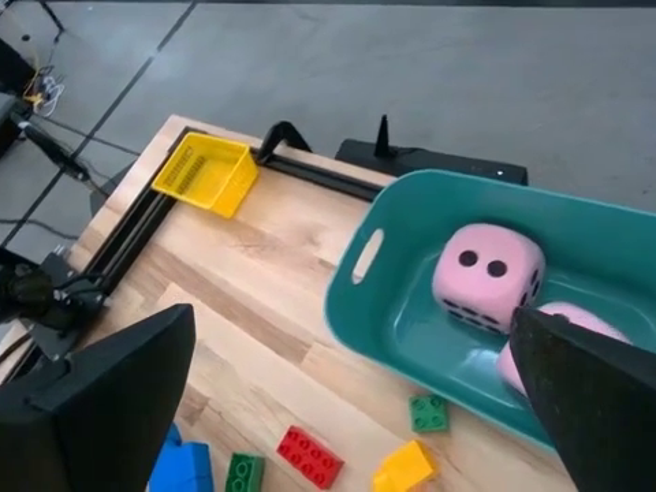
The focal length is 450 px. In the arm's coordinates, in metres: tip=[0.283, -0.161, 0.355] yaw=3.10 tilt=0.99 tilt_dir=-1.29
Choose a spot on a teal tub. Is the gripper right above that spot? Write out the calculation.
Teal tub: at (643, 267)
Where the gripper would land: (502, 466)
Error right in the picture ~ 0.145 m
Error up in the picture ~ 0.140 m
Picture right, in the arm's axes = (cos(yaw), sin(yaw)) = (cos(3.10), sin(3.10)) = (-0.999, 0.042)
Picture up, in the arm's axes = (-sin(yaw), cos(yaw)) = (-0.042, -0.999)
Move = error right * picture right + error up * picture up = 0.145 * (-0.999, 0.042) + 0.140 * (-0.042, -0.999) = (-0.151, -0.134) m
Target = tip + move = (0.283, -0.161) + (-0.151, -0.134) = (0.132, -0.295) m
Length of the move = sqrt((-0.151)**2 + (-0.134)**2) = 0.202 m
Lined up (within 0.02 m)? 0.202 >= 0.02, so no
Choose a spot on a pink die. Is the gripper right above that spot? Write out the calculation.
Pink die: at (491, 264)
Where the gripper would land: (502, 466)
Error right in the picture ~ 0.031 m (measured in the arm's xy plane; from this camera angle, the point appears left of the landing spot)
Error up in the picture ~ 0.155 m
Picture right, in the arm's axes = (cos(yaw), sin(yaw)) = (cos(3.10), sin(3.10)) = (-0.999, 0.042)
Picture up, in the arm's axes = (-sin(yaw), cos(yaw)) = (-0.042, -0.999)
Move = error right * picture right + error up * picture up = 0.031 * (-0.999, 0.042) + 0.155 * (-0.042, -0.999) = (-0.037, -0.154) m
Target = tip + move = (0.283, -0.161) + (-0.037, -0.154) = (0.246, -0.315) m
Length of the move = sqrt((-0.037)**2 + (-0.154)**2) = 0.158 m
Lined up (within 0.02 m)? 0.158 >= 0.02, so no
